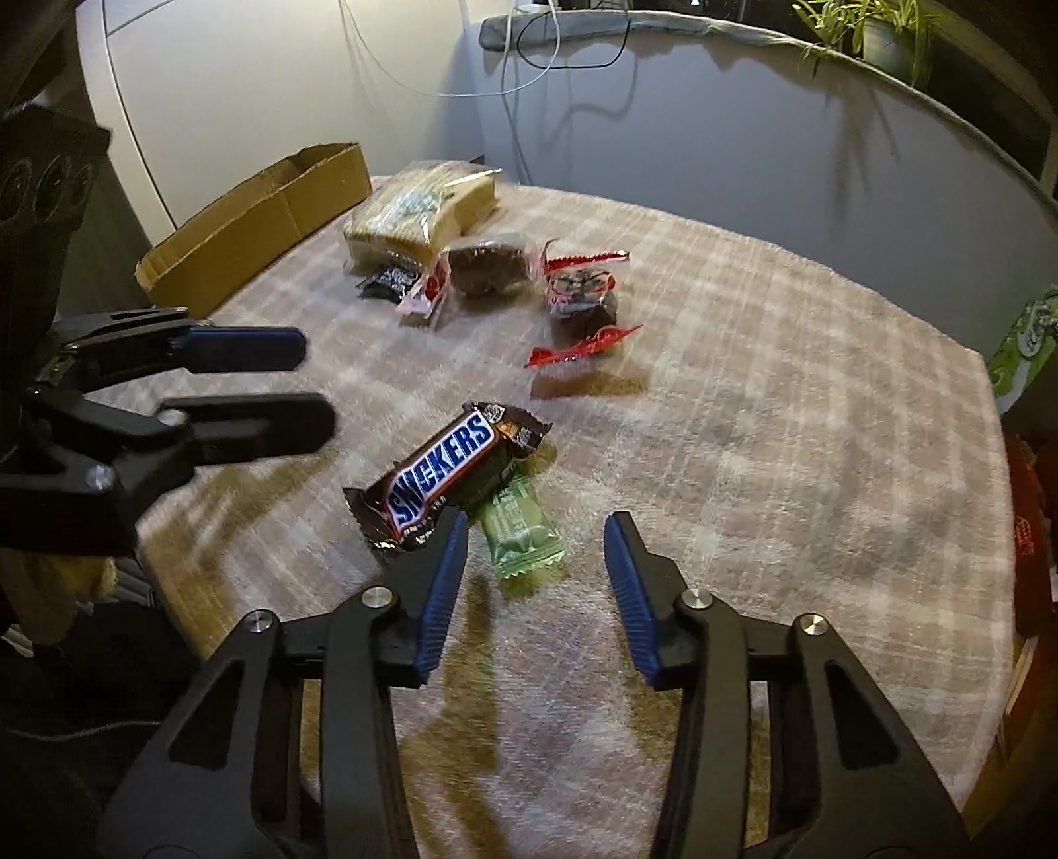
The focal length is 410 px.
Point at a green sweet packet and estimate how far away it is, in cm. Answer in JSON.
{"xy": [522, 536], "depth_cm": 13.6}
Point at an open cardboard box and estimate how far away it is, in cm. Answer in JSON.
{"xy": [264, 219], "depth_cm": 27.5}
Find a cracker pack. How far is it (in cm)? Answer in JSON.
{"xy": [423, 211], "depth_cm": 24.6}
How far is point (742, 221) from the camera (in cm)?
57.5
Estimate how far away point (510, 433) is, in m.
0.161
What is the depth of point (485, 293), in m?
0.231
